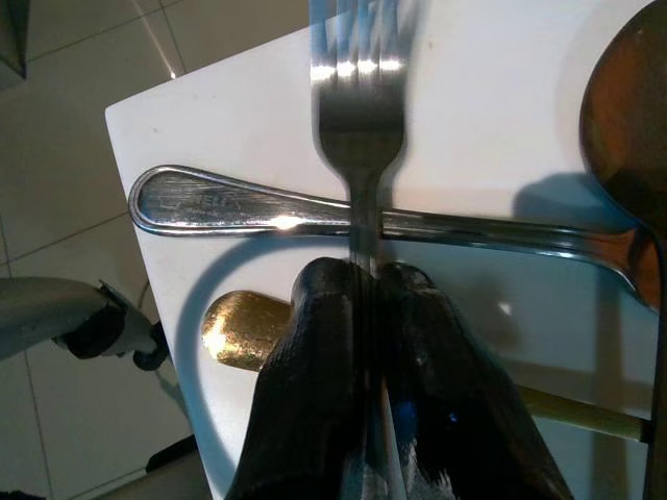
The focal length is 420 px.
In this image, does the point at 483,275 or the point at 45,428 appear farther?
the point at 45,428

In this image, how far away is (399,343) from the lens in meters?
0.074

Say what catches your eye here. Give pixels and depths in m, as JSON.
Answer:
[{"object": "fork", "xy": [360, 135], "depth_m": 0.120}]

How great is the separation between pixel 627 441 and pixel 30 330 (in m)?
0.496

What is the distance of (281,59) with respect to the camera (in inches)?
4.89

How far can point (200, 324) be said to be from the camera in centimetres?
11.8

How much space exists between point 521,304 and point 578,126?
0.163ft

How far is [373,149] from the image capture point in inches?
4.69

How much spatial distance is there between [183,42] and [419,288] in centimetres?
106.9

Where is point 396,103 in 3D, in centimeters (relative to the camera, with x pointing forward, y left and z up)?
(12.1, -1.8, 4.1)

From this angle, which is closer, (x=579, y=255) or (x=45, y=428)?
(x=579, y=255)

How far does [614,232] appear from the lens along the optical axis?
10.4 cm

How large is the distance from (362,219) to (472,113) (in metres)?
0.041

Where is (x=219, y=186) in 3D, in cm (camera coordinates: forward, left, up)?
(11.6, 3.2, 1.7)

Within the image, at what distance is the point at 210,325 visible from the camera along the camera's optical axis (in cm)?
11.4

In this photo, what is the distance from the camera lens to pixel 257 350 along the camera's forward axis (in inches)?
4.32

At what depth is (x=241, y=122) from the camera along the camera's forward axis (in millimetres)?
121
